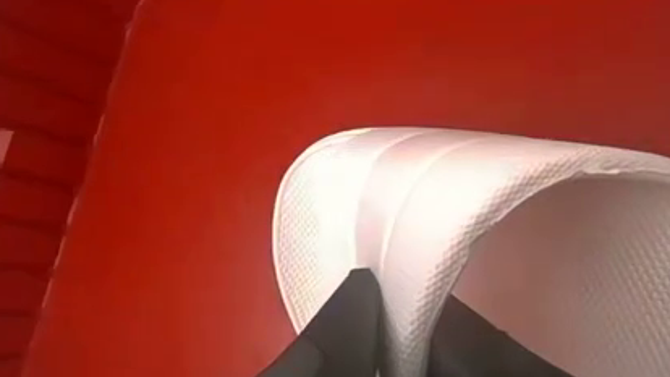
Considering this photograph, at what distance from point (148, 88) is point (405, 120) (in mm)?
222

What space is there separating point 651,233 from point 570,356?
3.9cm

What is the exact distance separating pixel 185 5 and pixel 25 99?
4.96 inches

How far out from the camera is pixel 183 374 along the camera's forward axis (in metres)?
0.28

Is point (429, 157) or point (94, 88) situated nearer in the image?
point (429, 157)

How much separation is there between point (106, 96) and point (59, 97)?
0.114 ft

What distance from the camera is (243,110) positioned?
0.30m

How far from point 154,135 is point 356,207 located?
26.4 cm

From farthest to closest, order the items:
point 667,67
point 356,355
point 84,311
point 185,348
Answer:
point 84,311 → point 185,348 → point 667,67 → point 356,355

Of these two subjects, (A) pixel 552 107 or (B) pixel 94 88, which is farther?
(B) pixel 94 88

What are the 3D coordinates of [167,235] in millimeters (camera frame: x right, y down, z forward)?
(-102, 29, 322)

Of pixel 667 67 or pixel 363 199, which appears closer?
pixel 363 199

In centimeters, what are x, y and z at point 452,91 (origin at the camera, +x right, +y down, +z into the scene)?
(4.9, -4.0, 21.7)

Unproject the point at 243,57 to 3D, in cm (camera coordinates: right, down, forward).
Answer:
(-5.4, -7.7, 31.2)

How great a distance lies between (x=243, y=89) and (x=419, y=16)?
4.67 inches

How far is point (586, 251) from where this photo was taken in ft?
0.42

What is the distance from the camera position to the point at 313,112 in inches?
10.45

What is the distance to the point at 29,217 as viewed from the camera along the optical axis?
369mm

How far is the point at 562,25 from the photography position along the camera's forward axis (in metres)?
0.19

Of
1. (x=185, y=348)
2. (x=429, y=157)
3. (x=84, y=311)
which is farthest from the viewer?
(x=84, y=311)

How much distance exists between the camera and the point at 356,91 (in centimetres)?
24.9

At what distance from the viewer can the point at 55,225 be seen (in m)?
0.38

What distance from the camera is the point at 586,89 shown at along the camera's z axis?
183mm
